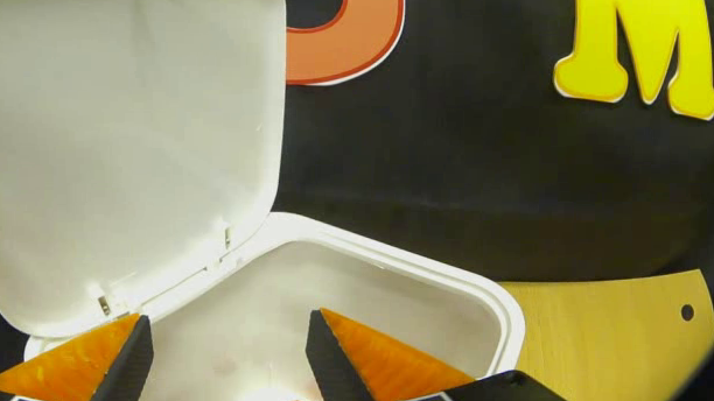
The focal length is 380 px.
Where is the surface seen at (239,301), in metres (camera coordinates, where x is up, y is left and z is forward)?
(-0.078, 0.074, 0.233)

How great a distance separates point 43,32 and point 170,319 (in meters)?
0.168

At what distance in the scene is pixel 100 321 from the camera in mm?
133

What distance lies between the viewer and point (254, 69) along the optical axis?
0.171 metres

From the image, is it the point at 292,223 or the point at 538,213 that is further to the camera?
the point at 538,213

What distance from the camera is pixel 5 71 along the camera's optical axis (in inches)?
2.52

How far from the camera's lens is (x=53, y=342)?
112 millimetres

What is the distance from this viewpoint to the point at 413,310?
9.02 inches

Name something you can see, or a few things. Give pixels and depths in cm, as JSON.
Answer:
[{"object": "white plastic desktop bin", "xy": [485, 308], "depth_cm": 19.2}]

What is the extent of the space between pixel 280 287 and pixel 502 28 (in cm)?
36.0

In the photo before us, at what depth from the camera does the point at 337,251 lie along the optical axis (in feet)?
0.793

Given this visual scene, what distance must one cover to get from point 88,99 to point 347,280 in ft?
0.658

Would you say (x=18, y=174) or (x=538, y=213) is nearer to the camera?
(x=18, y=174)

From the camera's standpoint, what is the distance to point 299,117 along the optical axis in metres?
0.408

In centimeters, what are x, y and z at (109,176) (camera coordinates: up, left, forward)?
(0.9, 9.2, 11.6)

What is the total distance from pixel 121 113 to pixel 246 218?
0.117 m

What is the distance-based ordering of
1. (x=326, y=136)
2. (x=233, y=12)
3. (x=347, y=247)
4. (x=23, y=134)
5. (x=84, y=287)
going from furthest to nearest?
(x=326, y=136) > (x=347, y=247) > (x=233, y=12) > (x=84, y=287) > (x=23, y=134)

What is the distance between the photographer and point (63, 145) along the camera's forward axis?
9.3 centimetres
